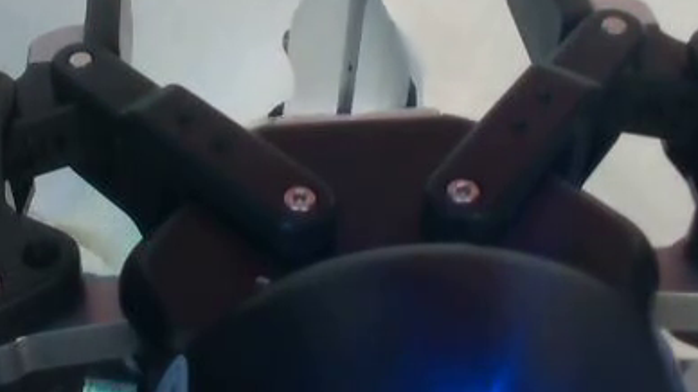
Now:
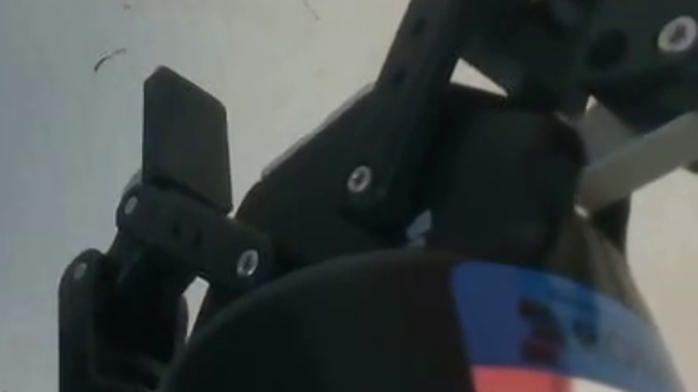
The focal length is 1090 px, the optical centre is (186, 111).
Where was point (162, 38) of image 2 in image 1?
out of view
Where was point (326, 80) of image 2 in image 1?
out of view
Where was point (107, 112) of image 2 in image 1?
out of view
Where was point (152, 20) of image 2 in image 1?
out of view
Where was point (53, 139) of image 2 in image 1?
out of view
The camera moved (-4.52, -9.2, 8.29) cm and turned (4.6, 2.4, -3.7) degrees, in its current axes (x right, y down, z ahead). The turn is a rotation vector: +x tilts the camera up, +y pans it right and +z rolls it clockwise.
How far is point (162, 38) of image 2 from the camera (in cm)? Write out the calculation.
In image 1: out of view, so can't triangulate
Depth ≈ 40.6 cm
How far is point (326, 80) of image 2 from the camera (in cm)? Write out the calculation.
In image 1: out of view, so can't triangulate
Depth ≈ 41.9 cm
